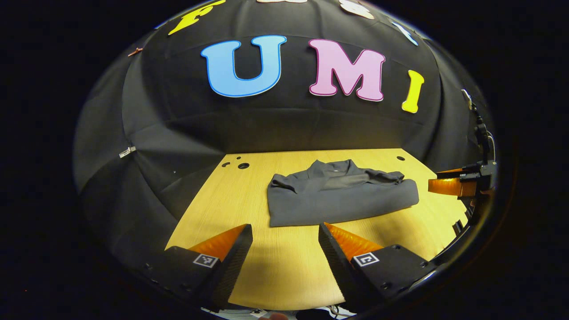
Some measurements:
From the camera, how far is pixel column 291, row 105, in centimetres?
53.2 cm

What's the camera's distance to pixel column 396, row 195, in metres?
0.353 m

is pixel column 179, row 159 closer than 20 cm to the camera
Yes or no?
no

